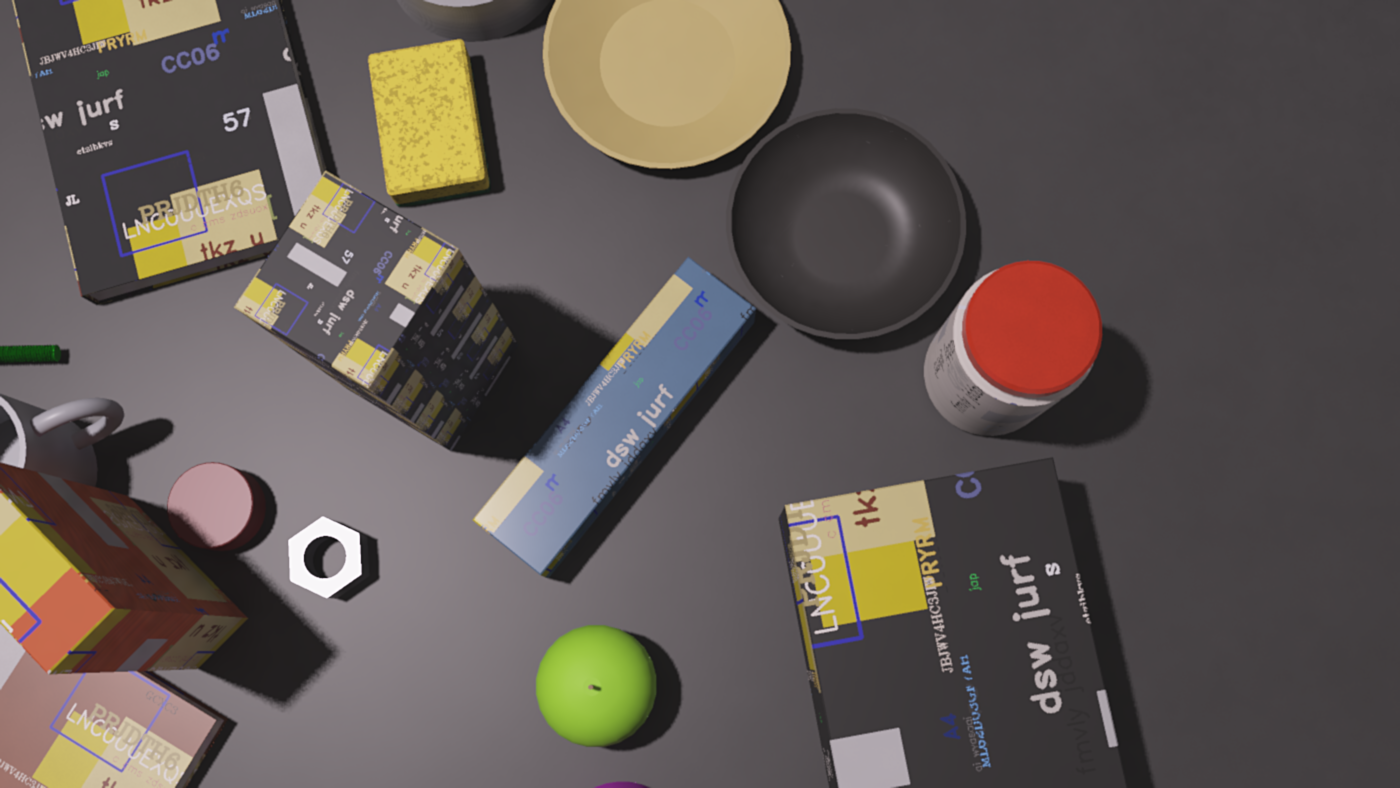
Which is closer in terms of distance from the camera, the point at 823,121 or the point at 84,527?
the point at 84,527

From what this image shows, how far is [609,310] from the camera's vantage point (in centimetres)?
82.9

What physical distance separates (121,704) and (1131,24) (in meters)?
0.70

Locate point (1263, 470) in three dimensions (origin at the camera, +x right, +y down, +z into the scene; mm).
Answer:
(320, 43, 810)

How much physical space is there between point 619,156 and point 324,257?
24.1cm

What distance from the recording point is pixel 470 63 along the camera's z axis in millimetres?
851

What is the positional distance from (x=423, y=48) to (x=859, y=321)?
299 millimetres

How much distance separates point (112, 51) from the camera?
2.744 feet

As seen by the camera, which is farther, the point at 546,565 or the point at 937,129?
the point at 937,129

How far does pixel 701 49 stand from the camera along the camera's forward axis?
33.58 inches

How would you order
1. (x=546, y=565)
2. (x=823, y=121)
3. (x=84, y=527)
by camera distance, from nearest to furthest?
(x=84, y=527)
(x=546, y=565)
(x=823, y=121)

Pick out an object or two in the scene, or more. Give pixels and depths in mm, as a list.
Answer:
- bowl (845, 223): 833 mm
- sponge (429, 123): 822 mm

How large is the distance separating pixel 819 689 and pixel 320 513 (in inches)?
11.84

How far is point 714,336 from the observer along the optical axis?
78.8 centimetres

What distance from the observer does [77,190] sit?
82.1 cm

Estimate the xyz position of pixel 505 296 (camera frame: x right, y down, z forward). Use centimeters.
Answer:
(-11.3, -5.7, 83.1)

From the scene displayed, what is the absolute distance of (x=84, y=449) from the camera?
0.80 meters

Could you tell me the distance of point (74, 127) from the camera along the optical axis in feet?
2.72
